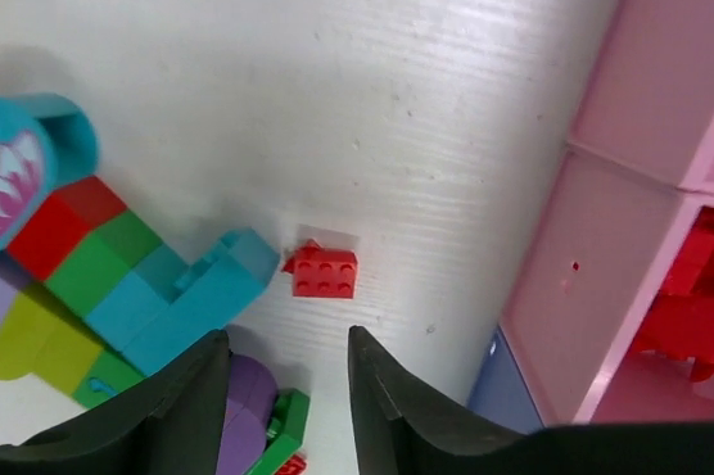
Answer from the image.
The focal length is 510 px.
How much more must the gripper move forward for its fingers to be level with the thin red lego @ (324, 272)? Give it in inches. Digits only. 1.6
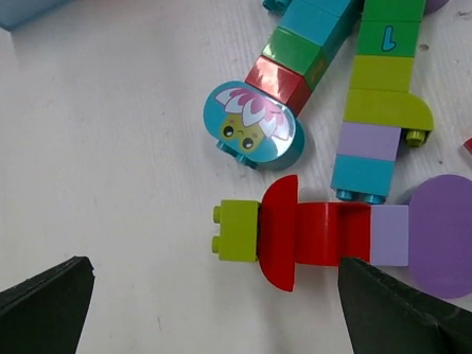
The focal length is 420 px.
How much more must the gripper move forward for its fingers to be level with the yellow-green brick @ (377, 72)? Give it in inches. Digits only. 5.0
